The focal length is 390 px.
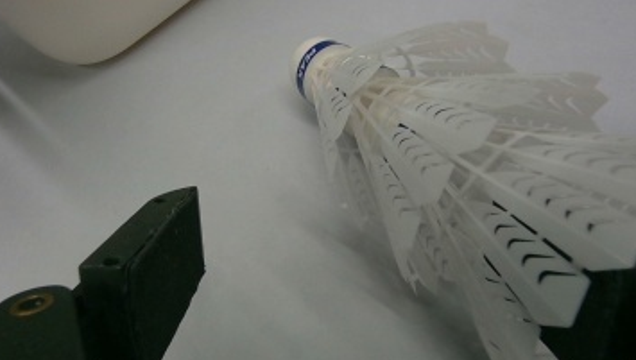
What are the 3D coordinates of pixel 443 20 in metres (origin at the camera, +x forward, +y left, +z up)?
(0.180, -0.057, 0.073)

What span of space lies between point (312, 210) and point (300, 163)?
2.1 centimetres

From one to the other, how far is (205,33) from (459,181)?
177 millimetres

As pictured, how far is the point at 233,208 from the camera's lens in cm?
14.3

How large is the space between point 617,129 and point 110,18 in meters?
0.22

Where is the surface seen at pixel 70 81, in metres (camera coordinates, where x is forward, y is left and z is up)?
(0.203, 0.131, 0.052)

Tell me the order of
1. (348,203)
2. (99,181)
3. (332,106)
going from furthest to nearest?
(99,181) → (348,203) → (332,106)

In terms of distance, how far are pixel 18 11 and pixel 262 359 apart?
18.0 cm

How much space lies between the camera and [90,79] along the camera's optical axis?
20.0cm

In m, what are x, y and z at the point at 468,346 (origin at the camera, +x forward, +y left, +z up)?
(0.107, -0.041, -0.046)

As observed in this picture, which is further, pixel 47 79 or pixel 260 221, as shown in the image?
pixel 47 79

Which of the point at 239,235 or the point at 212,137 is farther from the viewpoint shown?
the point at 212,137

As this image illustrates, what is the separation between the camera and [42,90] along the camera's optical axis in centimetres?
20.3

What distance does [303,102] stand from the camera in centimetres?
16.7

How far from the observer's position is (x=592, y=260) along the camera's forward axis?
0.191 feet

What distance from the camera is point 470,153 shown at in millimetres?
72

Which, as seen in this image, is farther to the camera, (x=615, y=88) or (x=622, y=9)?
(x=622, y=9)

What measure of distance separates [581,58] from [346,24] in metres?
0.10

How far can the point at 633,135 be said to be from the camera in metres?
0.13

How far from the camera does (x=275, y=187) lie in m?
0.15

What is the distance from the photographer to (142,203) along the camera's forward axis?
151 mm

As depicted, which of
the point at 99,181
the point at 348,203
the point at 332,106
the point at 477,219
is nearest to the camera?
the point at 477,219

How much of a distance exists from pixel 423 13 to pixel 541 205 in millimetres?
148
